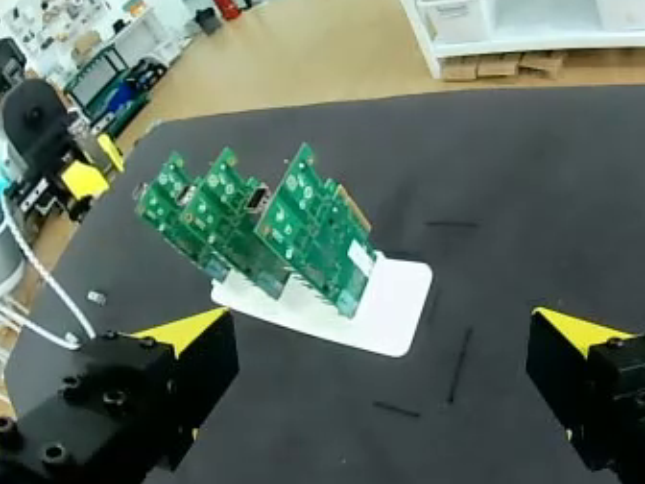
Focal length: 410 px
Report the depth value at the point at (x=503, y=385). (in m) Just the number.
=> 0.240
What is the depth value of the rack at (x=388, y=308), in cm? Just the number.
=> 31.8
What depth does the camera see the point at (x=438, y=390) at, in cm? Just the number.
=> 26.3
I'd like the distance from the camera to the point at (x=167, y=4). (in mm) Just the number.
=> 4219
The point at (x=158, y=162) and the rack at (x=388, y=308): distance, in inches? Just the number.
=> 22.9
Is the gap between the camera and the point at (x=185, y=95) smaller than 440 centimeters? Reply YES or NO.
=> YES
